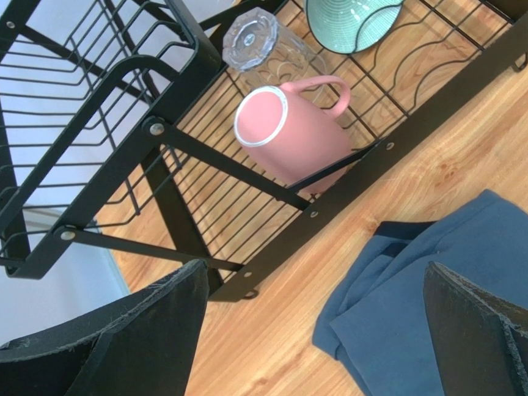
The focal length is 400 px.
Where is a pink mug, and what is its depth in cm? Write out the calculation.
Location: (294, 139)
Edges: (287, 82), (304, 177)
Size in pixels = √((304 − 287)² + (177 − 82)²) = 97 px
Real size ≈ 8.5 cm
Depth = focal length × real size ÷ size in pixels = 400 × 8.5 ÷ 97 = 35.1 cm
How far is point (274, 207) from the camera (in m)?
0.476
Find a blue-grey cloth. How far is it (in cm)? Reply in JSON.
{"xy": [486, 240], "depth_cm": 32.1}
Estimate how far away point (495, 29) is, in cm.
39.2
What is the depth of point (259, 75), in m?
0.405
